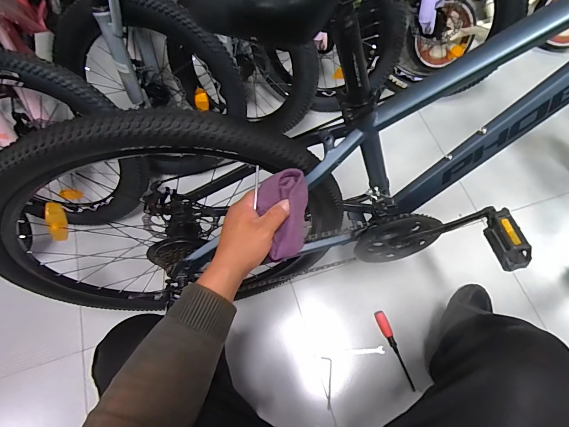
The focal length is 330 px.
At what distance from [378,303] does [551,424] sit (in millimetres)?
501

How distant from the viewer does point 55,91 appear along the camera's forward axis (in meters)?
0.660

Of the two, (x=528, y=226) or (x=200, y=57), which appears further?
(x=528, y=226)

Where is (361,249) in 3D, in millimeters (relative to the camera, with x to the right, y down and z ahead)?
(155, 72, 670)

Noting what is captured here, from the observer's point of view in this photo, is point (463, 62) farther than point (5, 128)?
No

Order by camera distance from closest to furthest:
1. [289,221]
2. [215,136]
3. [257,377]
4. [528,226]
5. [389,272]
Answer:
[215,136] → [289,221] → [257,377] → [389,272] → [528,226]

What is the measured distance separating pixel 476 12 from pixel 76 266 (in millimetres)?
1368

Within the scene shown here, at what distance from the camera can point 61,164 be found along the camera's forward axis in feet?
1.315

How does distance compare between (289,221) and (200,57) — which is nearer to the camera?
(289,221)

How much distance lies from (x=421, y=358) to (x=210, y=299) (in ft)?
2.196

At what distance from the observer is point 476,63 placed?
0.422 metres

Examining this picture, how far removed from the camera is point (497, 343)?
1.491 ft

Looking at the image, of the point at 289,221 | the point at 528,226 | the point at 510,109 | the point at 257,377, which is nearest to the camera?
the point at 289,221

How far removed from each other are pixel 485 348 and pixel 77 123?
58.2 cm

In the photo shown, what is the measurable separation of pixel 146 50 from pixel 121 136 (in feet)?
1.870

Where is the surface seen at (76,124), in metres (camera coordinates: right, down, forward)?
(-0.217, -0.093, 0.349)

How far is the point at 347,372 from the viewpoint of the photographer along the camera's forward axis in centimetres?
84.9

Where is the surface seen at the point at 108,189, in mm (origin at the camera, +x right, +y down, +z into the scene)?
(-544, -74, 1034)

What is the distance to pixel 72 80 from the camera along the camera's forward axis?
62.2 centimetres

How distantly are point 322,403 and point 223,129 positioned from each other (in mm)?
718

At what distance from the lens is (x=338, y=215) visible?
0.634 meters

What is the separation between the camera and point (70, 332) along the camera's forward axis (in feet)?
3.394

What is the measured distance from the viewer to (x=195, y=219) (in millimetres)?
656
